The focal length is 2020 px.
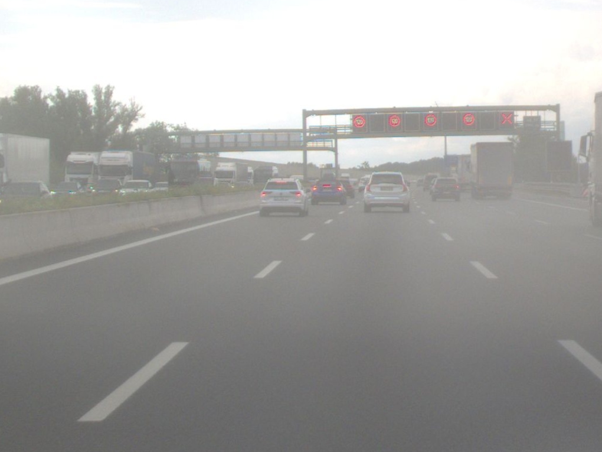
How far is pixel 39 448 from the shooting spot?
446 inches

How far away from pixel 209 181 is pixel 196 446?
64563 mm

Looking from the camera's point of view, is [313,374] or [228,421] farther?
[313,374]

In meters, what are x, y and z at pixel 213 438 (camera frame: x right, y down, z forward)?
(-0.50, 1.20, 11.60)

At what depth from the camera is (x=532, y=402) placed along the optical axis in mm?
13458

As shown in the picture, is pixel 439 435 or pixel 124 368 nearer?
pixel 439 435

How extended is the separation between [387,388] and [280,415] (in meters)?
1.71

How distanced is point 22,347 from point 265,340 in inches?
86.9

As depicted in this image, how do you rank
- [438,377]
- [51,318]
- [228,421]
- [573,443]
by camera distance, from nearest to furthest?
[573,443]
[228,421]
[438,377]
[51,318]

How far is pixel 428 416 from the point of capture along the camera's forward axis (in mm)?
12780

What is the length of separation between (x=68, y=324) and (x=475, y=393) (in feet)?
23.5

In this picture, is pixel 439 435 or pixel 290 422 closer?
pixel 439 435

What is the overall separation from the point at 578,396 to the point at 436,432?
6.76 feet

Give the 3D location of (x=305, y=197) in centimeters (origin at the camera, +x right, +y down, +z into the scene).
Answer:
(17, -106, 7484)

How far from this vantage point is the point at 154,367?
15794mm

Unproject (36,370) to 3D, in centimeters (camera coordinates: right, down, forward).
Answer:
(-204, 110, 1571)

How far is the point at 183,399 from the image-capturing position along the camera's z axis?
1374 cm

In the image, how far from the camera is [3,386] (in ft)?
48.1

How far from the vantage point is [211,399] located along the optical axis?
1379cm

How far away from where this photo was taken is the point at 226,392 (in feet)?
46.0

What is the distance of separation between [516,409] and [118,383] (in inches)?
129

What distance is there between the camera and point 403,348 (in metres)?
17.9

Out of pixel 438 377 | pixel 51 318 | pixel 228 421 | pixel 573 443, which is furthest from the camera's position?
pixel 51 318
